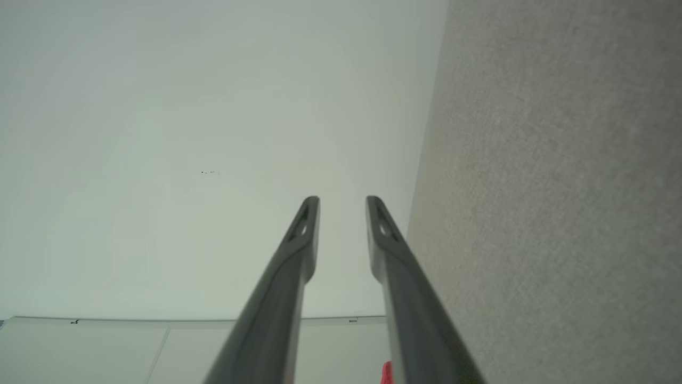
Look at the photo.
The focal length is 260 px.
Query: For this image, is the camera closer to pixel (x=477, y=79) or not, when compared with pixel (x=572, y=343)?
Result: no
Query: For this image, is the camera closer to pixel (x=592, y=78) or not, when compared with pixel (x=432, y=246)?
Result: yes
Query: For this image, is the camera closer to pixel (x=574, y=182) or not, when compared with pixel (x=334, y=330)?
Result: yes
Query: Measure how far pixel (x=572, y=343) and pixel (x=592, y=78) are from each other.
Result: about 15.2 cm
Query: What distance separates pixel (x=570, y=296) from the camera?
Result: about 14.8 cm
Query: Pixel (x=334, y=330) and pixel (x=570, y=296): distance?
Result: about 109.8 cm
